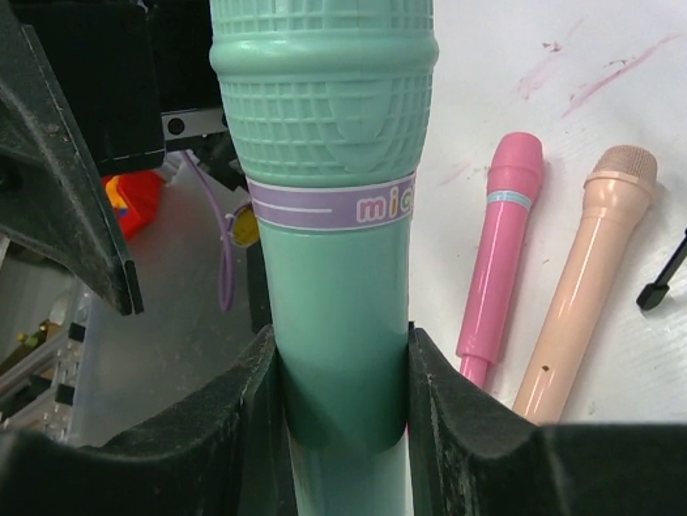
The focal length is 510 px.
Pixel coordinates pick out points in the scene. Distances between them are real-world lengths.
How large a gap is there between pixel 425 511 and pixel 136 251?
893mm

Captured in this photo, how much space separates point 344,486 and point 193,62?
14.7 centimetres

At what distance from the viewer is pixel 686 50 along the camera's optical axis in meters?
0.42

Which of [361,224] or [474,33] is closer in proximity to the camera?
[361,224]

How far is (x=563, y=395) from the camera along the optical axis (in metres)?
0.34

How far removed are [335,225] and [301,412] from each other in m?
0.05

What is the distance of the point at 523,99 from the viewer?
0.51 m

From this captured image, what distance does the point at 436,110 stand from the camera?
583 millimetres

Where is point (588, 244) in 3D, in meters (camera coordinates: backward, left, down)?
(-0.356, -0.175, -0.009)

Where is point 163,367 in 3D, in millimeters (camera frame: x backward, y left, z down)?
(-686, 237, 146)

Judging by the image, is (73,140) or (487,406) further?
(73,140)

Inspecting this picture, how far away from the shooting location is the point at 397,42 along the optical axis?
3.37 inches

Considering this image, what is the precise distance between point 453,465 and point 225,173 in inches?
22.14

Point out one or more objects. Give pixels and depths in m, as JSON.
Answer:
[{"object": "peach microphone", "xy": [591, 282], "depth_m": 0.347}]

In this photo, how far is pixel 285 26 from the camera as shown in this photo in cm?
8.3

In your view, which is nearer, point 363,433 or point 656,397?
point 363,433

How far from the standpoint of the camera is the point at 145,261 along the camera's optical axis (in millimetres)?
864

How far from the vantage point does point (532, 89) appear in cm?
50.7
